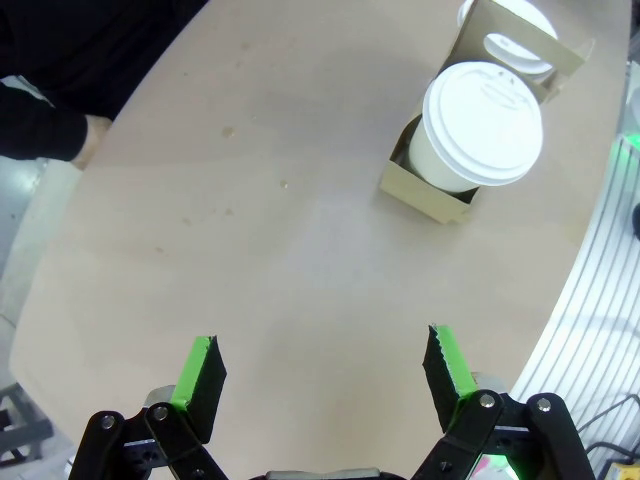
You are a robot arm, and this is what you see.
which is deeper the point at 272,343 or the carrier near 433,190 point at 272,343
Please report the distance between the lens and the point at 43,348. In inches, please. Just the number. 15.6
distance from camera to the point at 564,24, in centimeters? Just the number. 40.6
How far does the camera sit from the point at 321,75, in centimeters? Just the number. 41.1
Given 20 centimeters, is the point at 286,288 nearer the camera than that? no
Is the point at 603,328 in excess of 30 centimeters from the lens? yes
